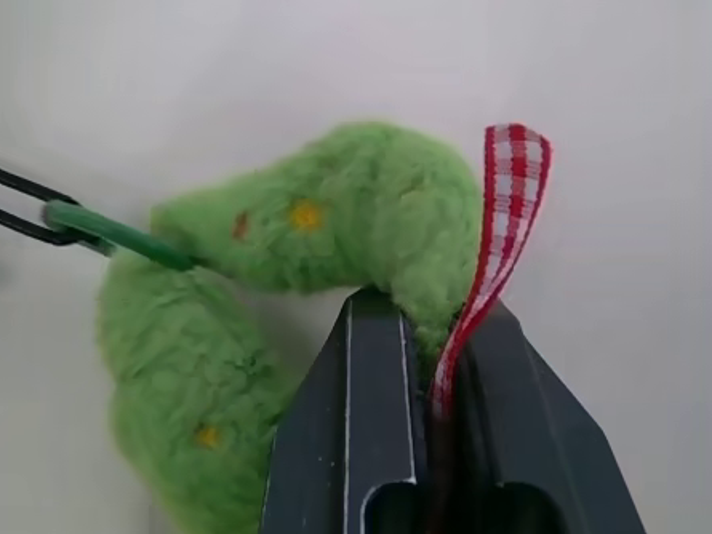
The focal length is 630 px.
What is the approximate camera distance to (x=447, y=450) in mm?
71

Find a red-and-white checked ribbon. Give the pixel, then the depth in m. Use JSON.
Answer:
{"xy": [508, 205], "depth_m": 0.074}

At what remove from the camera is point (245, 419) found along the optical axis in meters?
0.08

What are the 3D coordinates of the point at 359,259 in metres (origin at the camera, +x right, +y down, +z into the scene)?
(0.000, -0.001, 0.089)

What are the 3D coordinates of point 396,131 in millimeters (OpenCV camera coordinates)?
(6, -20, 93)

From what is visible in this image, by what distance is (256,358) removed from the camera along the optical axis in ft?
0.29

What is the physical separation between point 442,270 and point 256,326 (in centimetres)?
3.0

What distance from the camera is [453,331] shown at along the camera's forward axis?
0.07 meters

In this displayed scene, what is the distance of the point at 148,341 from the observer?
0.286 ft

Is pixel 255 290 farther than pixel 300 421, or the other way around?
pixel 255 290

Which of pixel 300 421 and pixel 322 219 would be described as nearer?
pixel 300 421

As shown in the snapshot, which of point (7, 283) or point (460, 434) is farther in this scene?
point (7, 283)

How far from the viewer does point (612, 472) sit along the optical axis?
0.06 m

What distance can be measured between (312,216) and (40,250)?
0.171 feet

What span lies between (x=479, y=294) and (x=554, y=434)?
0.060ft

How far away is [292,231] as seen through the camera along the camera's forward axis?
0.309 feet

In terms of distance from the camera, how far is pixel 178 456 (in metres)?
0.08

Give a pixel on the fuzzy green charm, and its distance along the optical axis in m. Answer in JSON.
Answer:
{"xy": [312, 235], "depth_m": 0.093}

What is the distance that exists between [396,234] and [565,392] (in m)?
0.03
